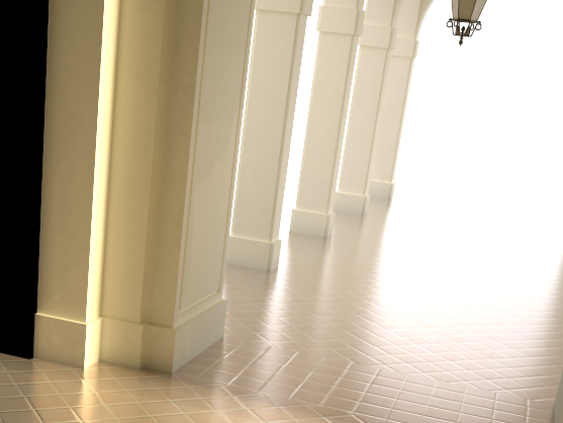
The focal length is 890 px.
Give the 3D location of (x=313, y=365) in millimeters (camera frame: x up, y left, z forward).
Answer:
(-1564, -338, 9007)

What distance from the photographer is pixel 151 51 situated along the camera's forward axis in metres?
7.87

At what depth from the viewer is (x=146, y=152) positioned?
798 cm

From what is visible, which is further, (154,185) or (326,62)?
(326,62)

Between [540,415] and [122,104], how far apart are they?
15.8ft

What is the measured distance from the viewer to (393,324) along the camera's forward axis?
36.5ft

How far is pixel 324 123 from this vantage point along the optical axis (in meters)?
16.8

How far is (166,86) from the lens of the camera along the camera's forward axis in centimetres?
798

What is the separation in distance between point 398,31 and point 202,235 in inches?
647

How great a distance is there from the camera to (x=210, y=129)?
27.6 feet

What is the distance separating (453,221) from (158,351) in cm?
1449

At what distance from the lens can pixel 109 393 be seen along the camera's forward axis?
747 cm

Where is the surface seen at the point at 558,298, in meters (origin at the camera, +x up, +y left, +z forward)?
(-1.36, -4.32, 14.10)

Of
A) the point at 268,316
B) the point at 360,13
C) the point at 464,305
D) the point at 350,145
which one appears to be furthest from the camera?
the point at 350,145

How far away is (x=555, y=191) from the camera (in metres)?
33.2

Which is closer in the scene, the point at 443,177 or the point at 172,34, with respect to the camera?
the point at 172,34

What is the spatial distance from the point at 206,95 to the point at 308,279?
5416 millimetres

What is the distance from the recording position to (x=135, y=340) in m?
8.16

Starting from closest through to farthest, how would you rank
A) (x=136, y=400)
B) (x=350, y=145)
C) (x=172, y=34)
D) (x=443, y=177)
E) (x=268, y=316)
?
(x=136, y=400)
(x=172, y=34)
(x=268, y=316)
(x=350, y=145)
(x=443, y=177)

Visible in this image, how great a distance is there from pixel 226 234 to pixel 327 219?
7.78 m

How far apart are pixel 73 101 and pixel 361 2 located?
9750 millimetres

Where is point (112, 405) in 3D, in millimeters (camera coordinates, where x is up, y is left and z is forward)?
(-1593, 1410, 7200)
